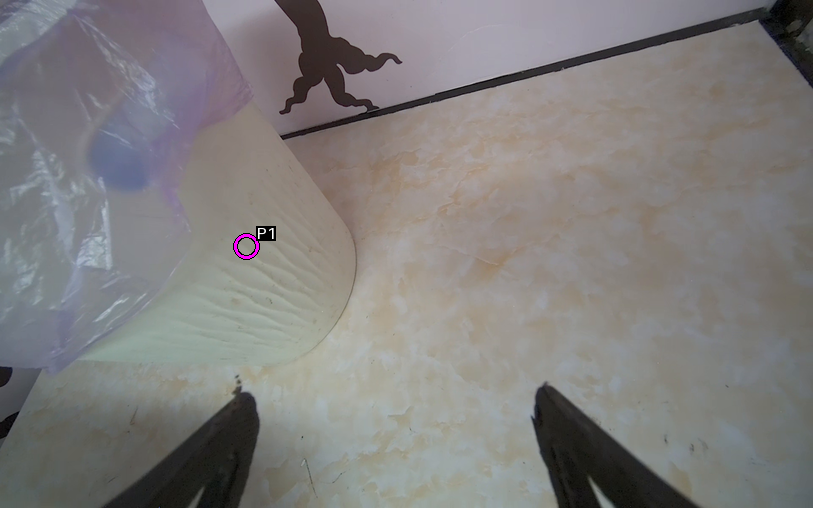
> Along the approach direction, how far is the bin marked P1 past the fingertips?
12.4 cm
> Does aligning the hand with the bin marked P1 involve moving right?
nope
